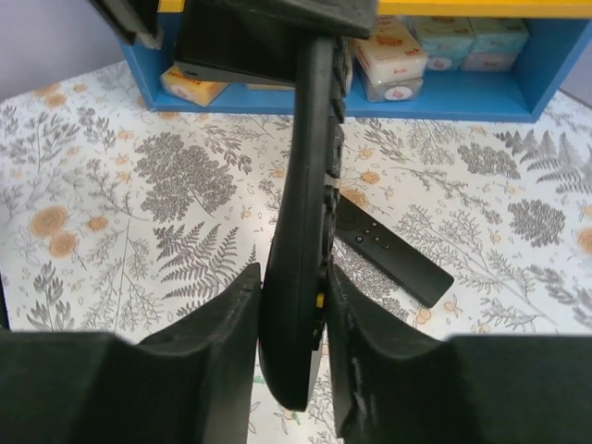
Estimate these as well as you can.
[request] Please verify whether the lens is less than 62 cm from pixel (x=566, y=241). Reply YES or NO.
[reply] YES.
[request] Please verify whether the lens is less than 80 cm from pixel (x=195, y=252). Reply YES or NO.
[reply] YES.
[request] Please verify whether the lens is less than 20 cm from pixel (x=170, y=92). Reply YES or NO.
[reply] NO.
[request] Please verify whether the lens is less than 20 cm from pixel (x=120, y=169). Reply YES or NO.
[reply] NO.
